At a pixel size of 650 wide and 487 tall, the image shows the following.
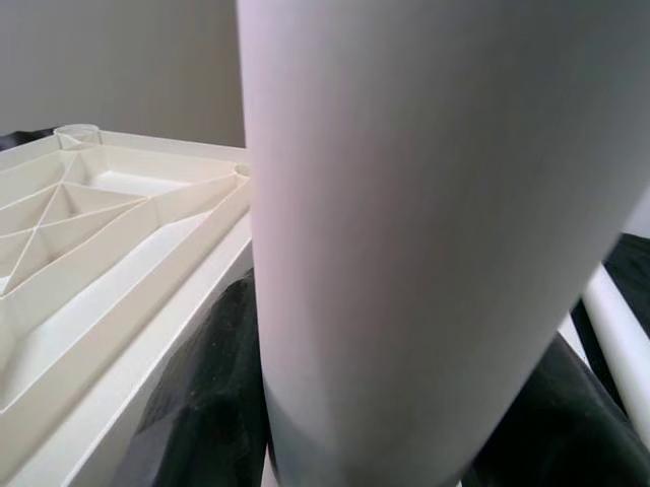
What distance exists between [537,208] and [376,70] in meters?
0.024

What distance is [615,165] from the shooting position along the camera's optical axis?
4.6cm

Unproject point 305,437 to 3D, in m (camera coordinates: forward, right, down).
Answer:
(0.060, -0.003, 0.029)

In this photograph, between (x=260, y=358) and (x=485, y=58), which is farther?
(x=260, y=358)

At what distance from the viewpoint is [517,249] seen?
49 mm

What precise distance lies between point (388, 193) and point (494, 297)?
2.0 centimetres

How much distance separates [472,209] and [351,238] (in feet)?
0.048

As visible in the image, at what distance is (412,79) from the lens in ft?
0.138

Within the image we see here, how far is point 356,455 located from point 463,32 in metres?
0.054

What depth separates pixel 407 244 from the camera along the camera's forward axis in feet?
0.164

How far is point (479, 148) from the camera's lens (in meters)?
0.044

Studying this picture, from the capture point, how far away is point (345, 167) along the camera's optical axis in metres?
0.048

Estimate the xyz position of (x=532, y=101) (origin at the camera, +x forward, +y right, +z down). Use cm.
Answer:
(4.1, 2.1, -1.4)

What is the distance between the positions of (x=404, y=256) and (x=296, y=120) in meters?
0.021

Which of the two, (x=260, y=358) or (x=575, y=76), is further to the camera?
(x=260, y=358)

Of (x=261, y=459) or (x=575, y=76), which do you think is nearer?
(x=575, y=76)

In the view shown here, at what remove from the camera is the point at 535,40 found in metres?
0.038

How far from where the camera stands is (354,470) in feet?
0.193

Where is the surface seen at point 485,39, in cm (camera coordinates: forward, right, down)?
(3.9, 1.5, -1.9)

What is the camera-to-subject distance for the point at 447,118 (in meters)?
0.043

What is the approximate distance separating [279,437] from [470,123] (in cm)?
5.3
